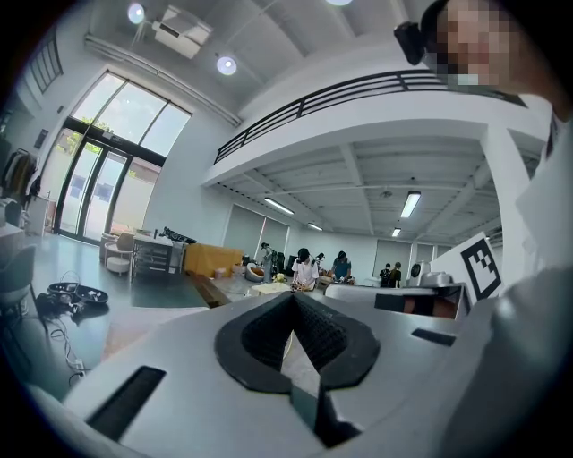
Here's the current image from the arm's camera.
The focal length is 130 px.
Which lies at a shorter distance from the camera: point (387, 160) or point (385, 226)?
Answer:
point (387, 160)
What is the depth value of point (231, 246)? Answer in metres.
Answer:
4.28 m
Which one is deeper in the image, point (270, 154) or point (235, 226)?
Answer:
point (235, 226)
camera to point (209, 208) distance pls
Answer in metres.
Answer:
3.52 m
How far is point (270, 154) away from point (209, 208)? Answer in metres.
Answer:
2.88 m
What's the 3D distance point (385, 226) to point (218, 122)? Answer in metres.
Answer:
6.26 m
